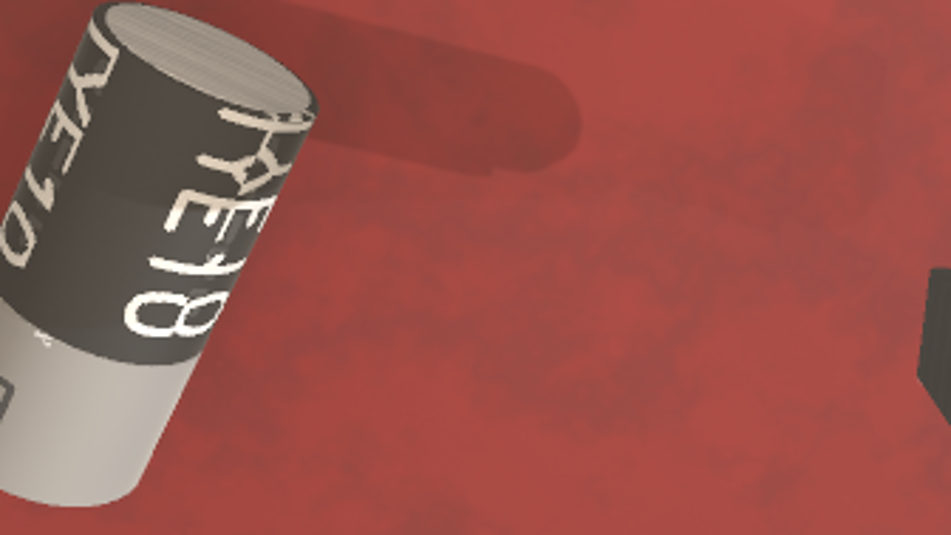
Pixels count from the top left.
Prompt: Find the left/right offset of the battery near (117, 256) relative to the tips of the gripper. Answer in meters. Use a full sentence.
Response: The side-to-side move that centers the gripper on the battery near (117, 256) is 0.030 meters left.

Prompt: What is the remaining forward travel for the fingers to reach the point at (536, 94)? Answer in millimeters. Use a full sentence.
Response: Measured along the approach axis, the fingertips are short of the point at (536, 94) by 29 millimeters.

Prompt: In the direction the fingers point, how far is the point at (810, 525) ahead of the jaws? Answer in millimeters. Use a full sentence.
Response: Along the tool axis, the point at (810, 525) sits beyond the tool tip by 28 millimeters.

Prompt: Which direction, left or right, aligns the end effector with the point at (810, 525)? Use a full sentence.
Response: To center on the point at (810, 525), the arm must translate right.

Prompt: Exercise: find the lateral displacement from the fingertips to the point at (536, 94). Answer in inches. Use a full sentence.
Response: The left-right offset of the point at (536, 94) with respect to the end effector is 0.5 inches right.

